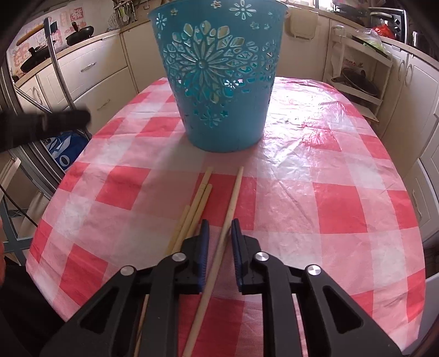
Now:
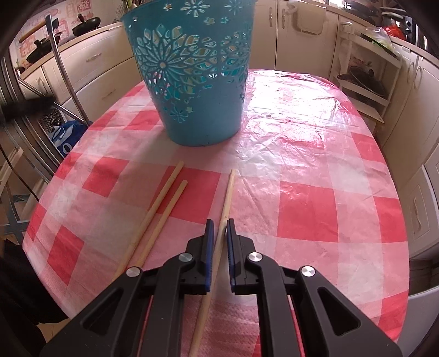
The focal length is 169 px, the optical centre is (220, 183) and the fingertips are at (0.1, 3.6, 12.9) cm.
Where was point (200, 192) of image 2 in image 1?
[240, 198]
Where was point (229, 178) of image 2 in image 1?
[266, 182]
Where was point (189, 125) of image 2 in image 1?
[220, 130]
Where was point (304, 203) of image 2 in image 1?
[336, 200]
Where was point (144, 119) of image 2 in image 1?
[159, 126]
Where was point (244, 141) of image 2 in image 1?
[271, 146]
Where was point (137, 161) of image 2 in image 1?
[161, 169]
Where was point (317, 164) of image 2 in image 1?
[339, 165]
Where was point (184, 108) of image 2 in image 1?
[219, 111]
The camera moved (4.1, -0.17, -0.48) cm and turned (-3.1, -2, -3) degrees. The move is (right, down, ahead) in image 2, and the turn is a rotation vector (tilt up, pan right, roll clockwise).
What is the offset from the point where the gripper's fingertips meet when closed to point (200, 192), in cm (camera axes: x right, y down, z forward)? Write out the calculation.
Match in image 1: (240, 198)
Lens distortion: small
Corrected for the turn = (240, 198) rotated by (3.1, 2, 3) degrees = (245, 190)
Shift in x = 245 − 200 = 45 px
Pixels from centre = 245 − 220 = 25 px
Depth = (focal length × move right − pixels from centre × move ahead) ÷ shift = (169 × 4.1 − 25 × (-0.48)) ÷ 45 = (692.9 − (-12)) ÷ 45 = 704.9 ÷ 45 = 15.7 cm
Right of the camera = (x − centre x) × depth ÷ focal length = (200 − 220) × 15.7 ÷ 169 = -1.9 cm
Down from the camera = (y − centre y) × depth ÷ focal length = (192 − 183) × 15.7 ÷ 169 = 0.8 cm
From the fingertips = (right, down, depth) − fingertips = (-1.9, 0.8, 15.7) − (0.1, 3.6, 12.9) = (-2.0, -2.8, 2.8) cm
Between the fingers? no
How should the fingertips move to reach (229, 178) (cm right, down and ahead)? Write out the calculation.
Match in image 1: (266, 182)
Lens distortion: small
Corrected for the turn = (266, 182) rotated by (3.1, 2, 3) degrees = (273, 175)
Shift in x = 273 − 229 = 44 px
Pixels from centre = 273 − 220 = 53 px
Depth = (focal length × move right − pixels from centre × move ahead) ÷ shift = (169 × 4.1 − 53 × (-0.48)) ÷ 44 = (692.9 − (-25.44)) ÷ 44 = 718.34 ÷ 44 = 16.3 cm
Right of the camera = (x − centre x) × depth ÷ focal length = (229 − 220) × 16.3 ÷ 169 = 0.9 cm
Down from the camera = (y − centre y) × depth ÷ focal length = (178 − 183) × 16.3 ÷ 169 = -0.5 cm
From the fingertips = (right, down, depth) − fingertips = (0.9, -0.5, 16.3) − (0.1, 3.6, 12.9) = (0.8, -4.1, 3.4) cm
Between the fingers? no
